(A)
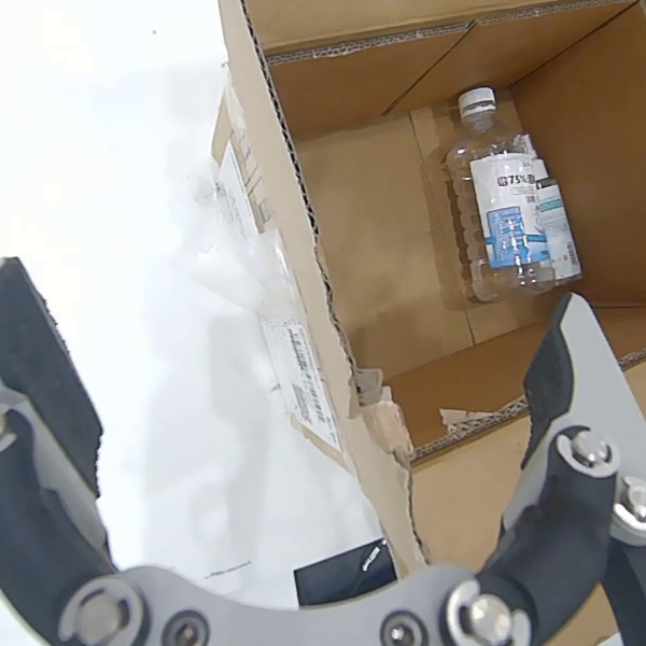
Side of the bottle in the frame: right.
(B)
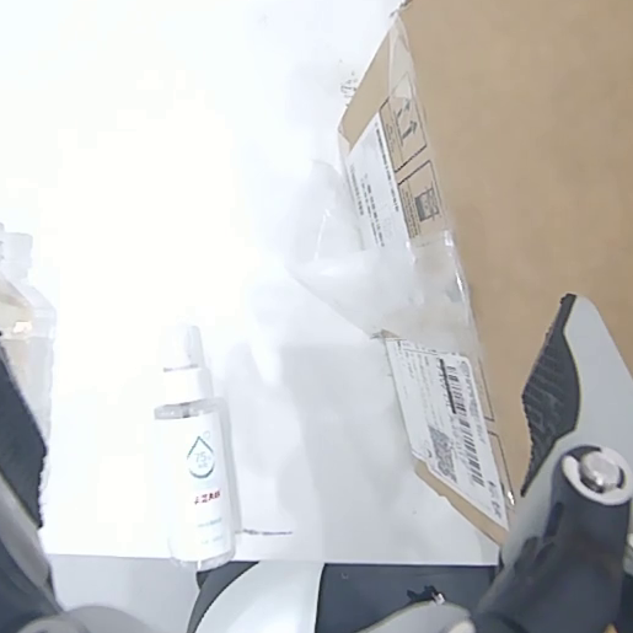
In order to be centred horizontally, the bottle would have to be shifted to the right.
